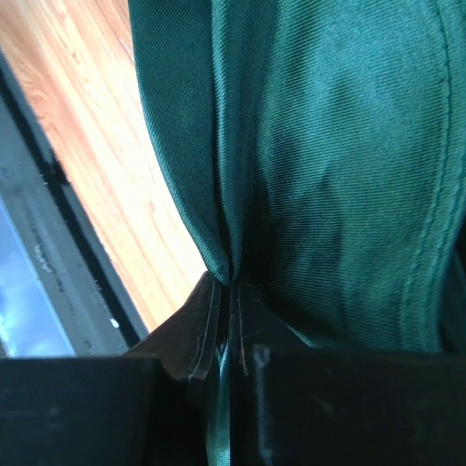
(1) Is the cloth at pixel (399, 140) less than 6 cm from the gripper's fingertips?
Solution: no
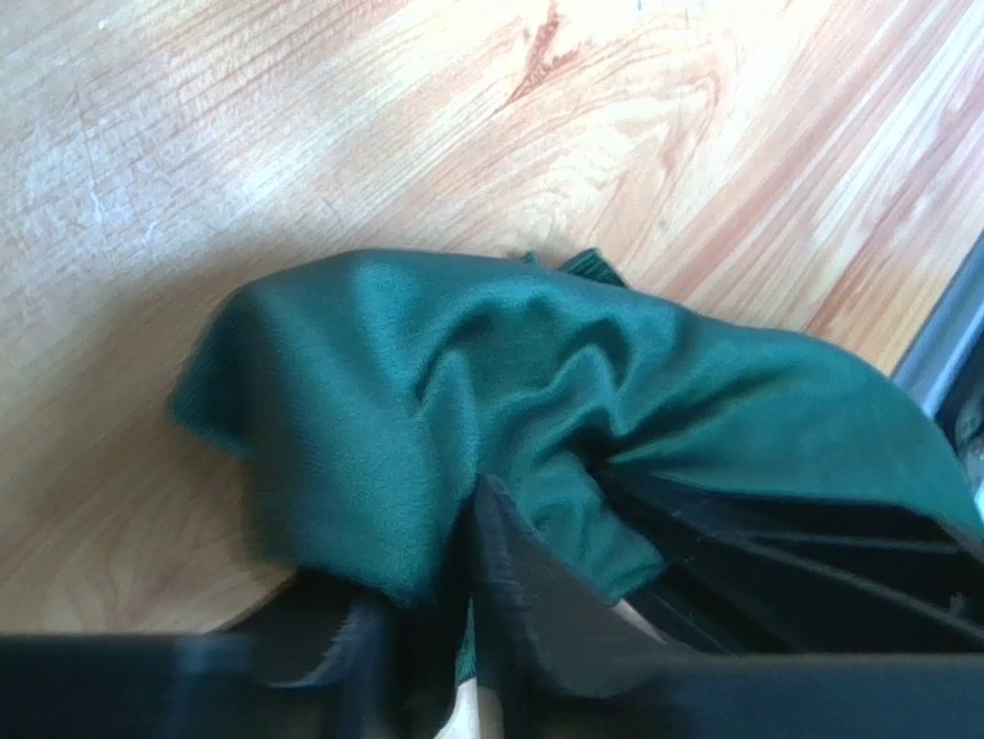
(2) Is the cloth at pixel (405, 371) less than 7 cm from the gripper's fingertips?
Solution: yes
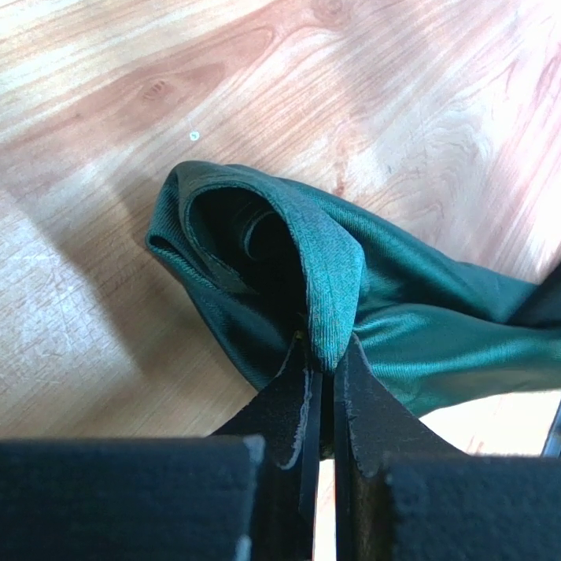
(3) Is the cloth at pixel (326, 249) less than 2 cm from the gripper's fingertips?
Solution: no
